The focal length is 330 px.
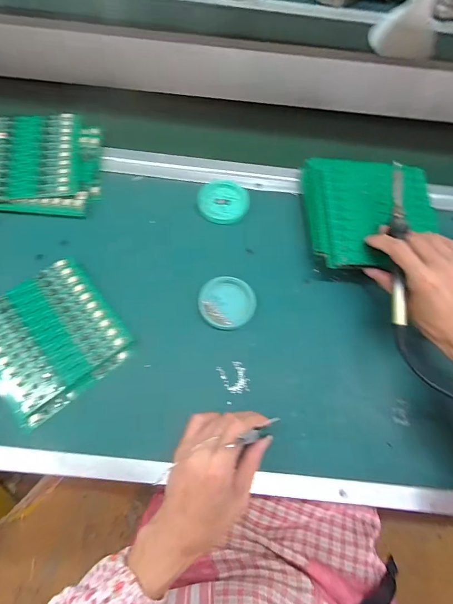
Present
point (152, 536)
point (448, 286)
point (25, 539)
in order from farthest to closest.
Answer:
point (25, 539), point (448, 286), point (152, 536)

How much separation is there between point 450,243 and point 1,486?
1184 millimetres

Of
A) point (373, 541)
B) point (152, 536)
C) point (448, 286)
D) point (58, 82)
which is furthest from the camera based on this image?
point (58, 82)

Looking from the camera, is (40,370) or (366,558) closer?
(40,370)

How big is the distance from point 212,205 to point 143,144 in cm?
30.4

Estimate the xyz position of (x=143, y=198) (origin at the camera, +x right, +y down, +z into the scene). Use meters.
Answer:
(-0.120, -0.150, 0.476)

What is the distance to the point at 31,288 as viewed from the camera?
0.382 metres

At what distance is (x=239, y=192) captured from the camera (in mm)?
464

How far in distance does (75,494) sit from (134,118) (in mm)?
974

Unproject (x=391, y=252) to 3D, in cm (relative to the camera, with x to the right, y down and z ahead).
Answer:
(17.2, -5.1, 34.3)

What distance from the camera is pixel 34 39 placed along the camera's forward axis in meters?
0.567

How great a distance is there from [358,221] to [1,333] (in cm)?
42.9

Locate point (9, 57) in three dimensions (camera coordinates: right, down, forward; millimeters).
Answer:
(-372, -419, 564)

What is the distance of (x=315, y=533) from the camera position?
17.66 inches

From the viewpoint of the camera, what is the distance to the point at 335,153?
0.632m

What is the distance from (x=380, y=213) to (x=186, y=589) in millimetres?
500

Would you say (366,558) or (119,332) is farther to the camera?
(366,558)

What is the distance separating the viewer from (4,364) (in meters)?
0.349

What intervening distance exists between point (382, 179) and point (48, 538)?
1131 millimetres

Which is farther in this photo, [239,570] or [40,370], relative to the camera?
[239,570]

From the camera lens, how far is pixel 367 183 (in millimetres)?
413

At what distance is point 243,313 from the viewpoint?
395 millimetres

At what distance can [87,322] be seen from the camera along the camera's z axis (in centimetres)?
37.4
